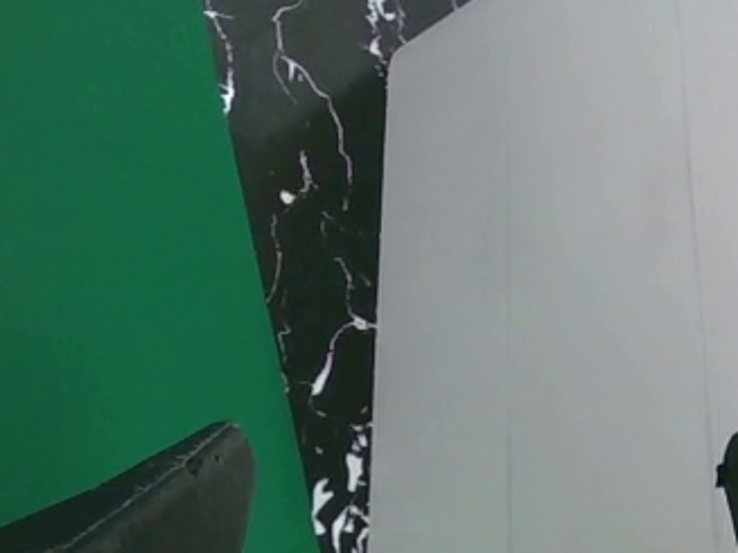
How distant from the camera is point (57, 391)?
261mm

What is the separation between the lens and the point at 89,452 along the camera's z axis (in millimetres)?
263

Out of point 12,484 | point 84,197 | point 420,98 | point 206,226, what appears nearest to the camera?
point 12,484

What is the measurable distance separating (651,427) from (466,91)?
0.171 m

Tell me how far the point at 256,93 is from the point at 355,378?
119 mm

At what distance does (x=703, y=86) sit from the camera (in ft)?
0.867

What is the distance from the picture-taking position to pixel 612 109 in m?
0.292

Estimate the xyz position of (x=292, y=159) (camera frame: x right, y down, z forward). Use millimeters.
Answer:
(-29, -47, 366)

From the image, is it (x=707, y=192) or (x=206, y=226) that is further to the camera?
(x=206, y=226)

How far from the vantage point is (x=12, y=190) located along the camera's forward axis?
0.881 ft

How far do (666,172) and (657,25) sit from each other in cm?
5.5

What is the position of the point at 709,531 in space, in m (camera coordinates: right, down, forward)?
(0.092, 0.069, 0.223)

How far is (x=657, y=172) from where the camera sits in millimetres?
270

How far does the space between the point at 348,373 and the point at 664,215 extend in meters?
0.145

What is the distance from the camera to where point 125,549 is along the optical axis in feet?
0.330

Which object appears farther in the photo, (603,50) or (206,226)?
(206,226)

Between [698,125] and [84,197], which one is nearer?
[698,125]

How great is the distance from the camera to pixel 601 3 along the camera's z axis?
311 millimetres

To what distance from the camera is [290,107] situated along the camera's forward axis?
372 millimetres

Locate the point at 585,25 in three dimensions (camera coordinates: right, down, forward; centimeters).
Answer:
(7.8, -9.0, 31.4)

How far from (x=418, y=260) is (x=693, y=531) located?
0.164m

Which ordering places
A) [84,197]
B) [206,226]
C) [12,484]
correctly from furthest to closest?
[206,226], [84,197], [12,484]

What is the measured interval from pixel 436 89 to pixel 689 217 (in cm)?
15.2
